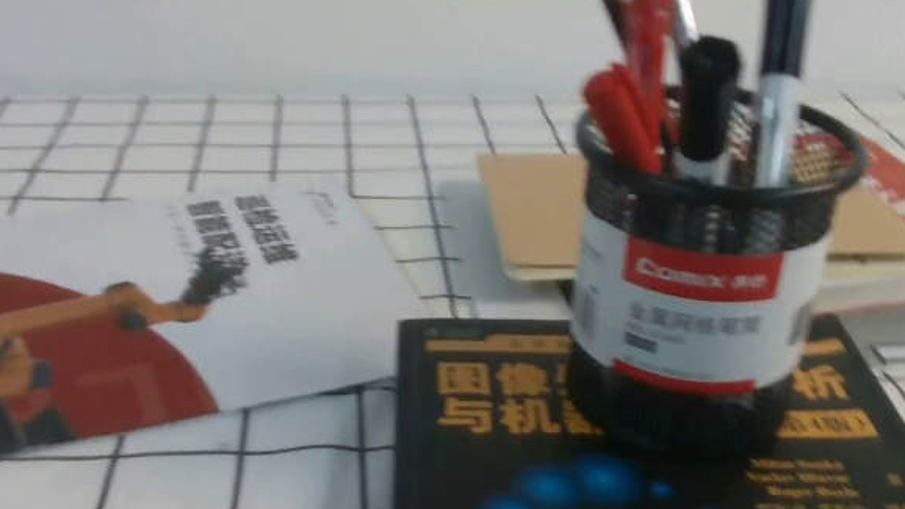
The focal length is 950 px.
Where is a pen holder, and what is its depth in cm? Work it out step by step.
Location: (697, 284)
Opposite edges: (579, 269), (821, 278)
Size in the image = √((821 − 579)² + (278 − 269)²) = 242 px
Physical size ≈ 7.8 cm
Distance from the camera = focal length × physical size / size in the image = 950 × 7.8 / 242 = 30.6 cm
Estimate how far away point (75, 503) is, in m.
0.350
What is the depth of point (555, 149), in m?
0.641
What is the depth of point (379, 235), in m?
0.531
